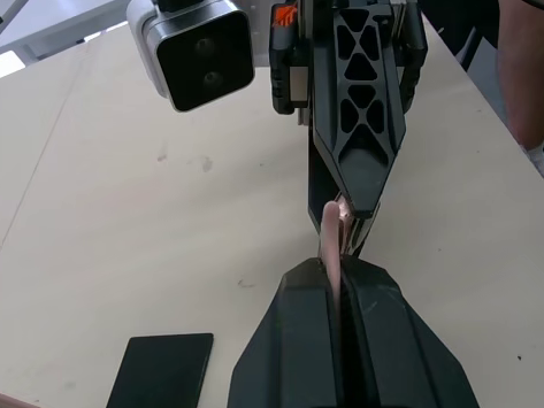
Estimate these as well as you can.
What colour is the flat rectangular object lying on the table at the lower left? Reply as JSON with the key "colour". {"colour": "black"}
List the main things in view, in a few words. two black grippers, pink strip, camera-like device, flat black rectangle, pale table
what is distance of the spot at (x=306, y=5) to the camera 15.9 centimetres
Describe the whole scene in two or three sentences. A black gripper at the bottom and another black gripper coming from the top meet over a pale tabletop, with a thin pink strip held between them. A silver camera-like device with a black front is at the top, and a flat black rectangular object lies on the table at the lower left. Part of a person's bare skin shows at the right edge.
How big is the depth gap between the spot at (x=369, y=170) and the thin pink strap seen at (x=331, y=235)? 3.6 centimetres
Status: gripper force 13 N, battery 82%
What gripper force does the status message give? 13 N
